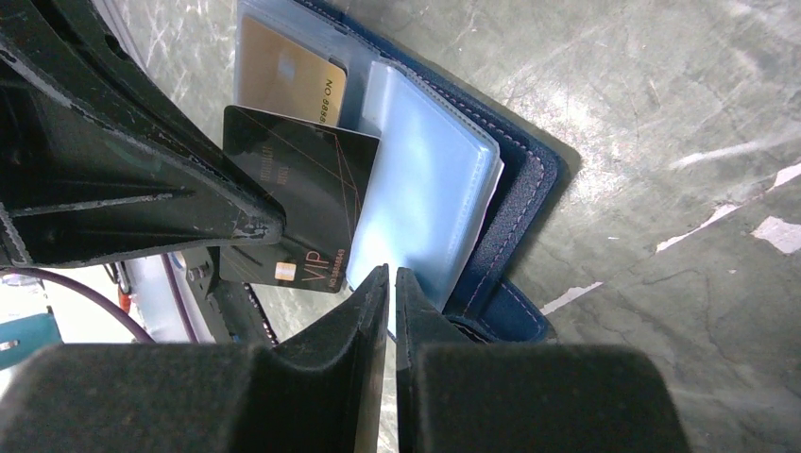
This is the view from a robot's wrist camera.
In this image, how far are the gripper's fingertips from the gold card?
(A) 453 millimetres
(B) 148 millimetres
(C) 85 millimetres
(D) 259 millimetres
(C)
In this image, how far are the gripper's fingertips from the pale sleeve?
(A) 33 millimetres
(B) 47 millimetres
(A)
